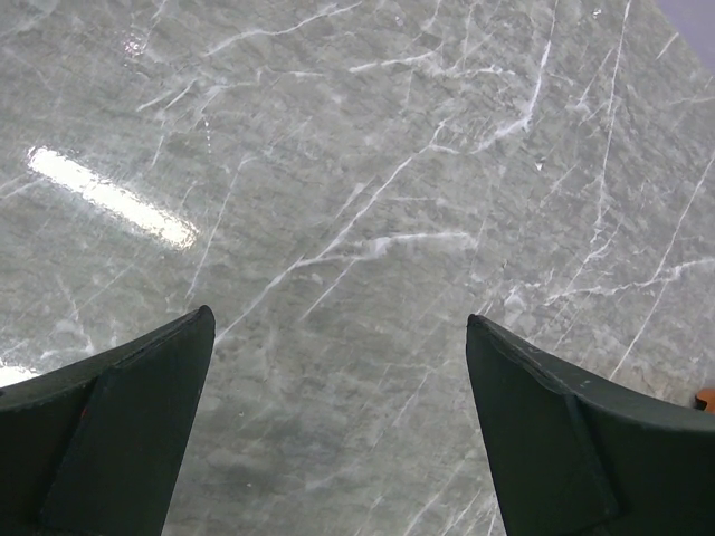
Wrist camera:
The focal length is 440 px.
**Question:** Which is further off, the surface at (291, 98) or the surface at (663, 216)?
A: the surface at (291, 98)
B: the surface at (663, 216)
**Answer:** B

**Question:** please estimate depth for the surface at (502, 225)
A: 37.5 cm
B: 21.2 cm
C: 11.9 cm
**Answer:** A

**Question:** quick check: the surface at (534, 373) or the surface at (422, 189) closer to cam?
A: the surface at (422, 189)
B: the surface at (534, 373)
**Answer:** B

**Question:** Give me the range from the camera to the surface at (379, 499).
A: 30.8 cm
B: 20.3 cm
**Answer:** A

